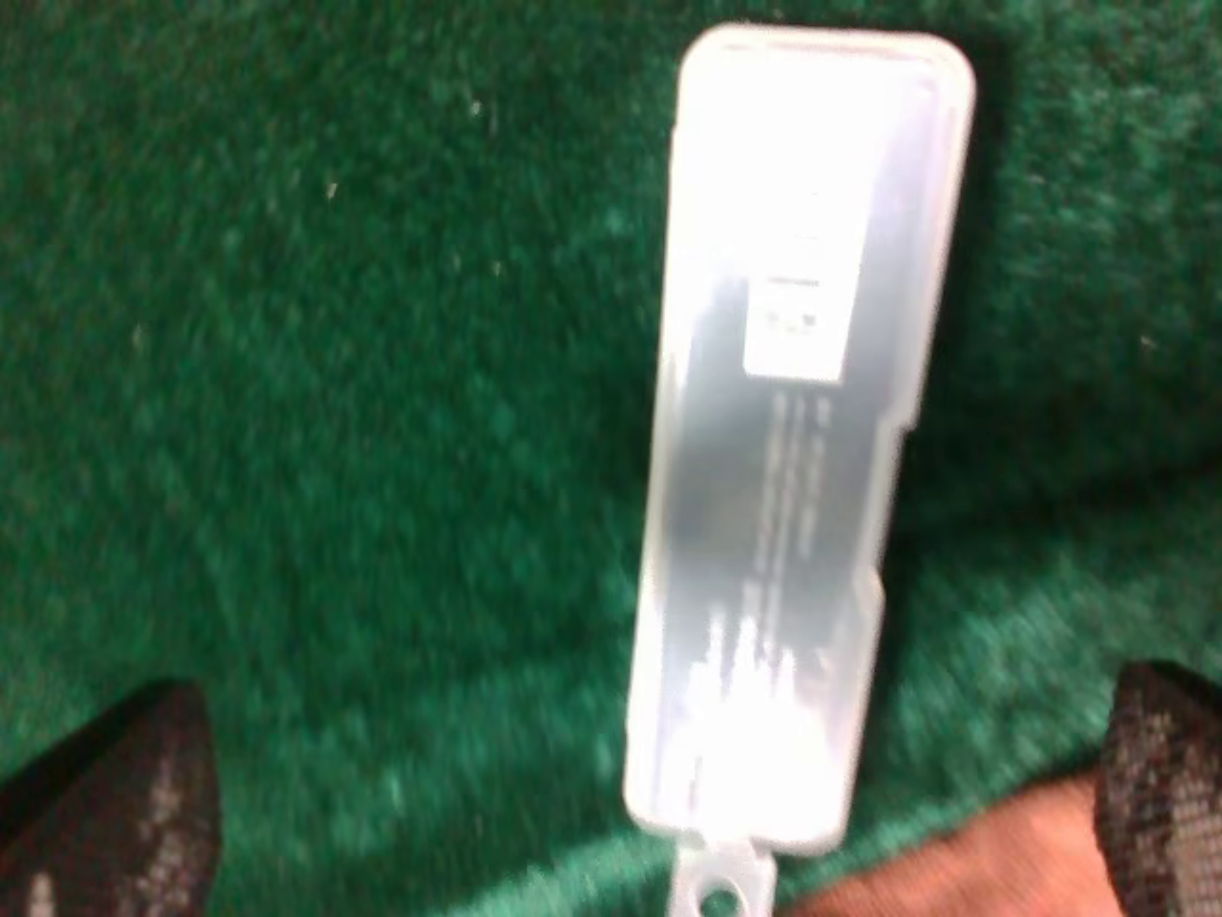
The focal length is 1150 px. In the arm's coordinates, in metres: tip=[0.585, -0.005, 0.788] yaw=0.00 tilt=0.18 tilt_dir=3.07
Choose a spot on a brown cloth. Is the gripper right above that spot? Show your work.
Brown cloth: pixel (953, 872)
Going straight down, the gripper lands at: (700, 542)
Gap right in the picture ≈ 0.043 m
Gap up in the picture ≈ -0.061 m
Picture right, in the arm's axes = (cos(yaw), sin(yaw)) = (cos(0.00), sin(0.00)) = (1.000, 0.000)
Picture up, in the arm's axes = (-sin(yaw), cos(yaw)) = (0.000, 1.000)
Move = gap right × picture right + gap up × picture up = 0.043 × (1.000, 0.000) + (-0.061) × (0.000, 1.000) = (0.043, -0.061) m
New position = tip + move = (0.585, -0.005) + (0.043, -0.061) = (0.628, -0.066) m
Distance to move = √(0.043² + (-0.061)²) = 0.075 m
Lined up (within 0.02 m)? 0.075 ≥ 0.02, so no
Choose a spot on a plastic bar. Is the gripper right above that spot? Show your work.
Plastic bar: pixel (800, 421)
Going straight down, the gripper lands at: (700, 542)
Gap right in the picture ≈ 0.014 m
Gap up in the picture ≈ 0.020 m
Picture right, in the arm's axes = (cos(yaw), sin(yaw)) = (cos(0.00), sin(0.00)) = (1.000, 0.000)
Picture up, in the arm's axes = (-sin(yaw), cos(yaw)) = (0.000, 1.000)
Move = gap right × picture right + gap up × picture up = 0.014 × (1.000, 0.000) + 0.020 × (0.000, 1.000) = (0.014, 0.020) m
New position = tip + move = (0.585, -0.005) + (0.014, 0.020) = (0.599, 0.015) m
Distance to move = √(0.014² + 0.020²) = 0.024 m
Lined up (within 0.02 m)? 0.024 ≥ 0.02, so no
